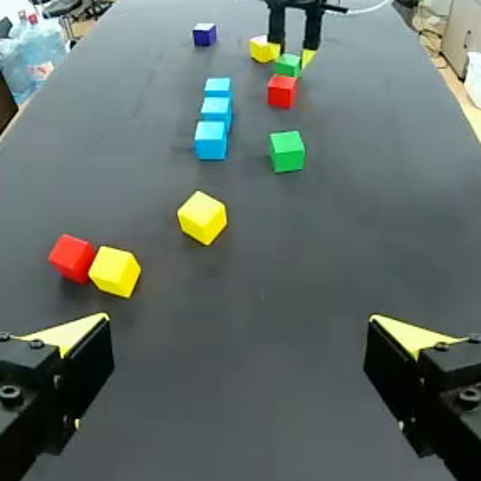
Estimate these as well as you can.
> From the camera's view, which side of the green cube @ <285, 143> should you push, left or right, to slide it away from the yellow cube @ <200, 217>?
left
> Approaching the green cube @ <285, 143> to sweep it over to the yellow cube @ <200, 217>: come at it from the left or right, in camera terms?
right
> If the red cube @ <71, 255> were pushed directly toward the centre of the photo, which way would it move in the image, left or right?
right
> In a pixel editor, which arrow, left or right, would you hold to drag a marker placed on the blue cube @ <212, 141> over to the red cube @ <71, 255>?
left
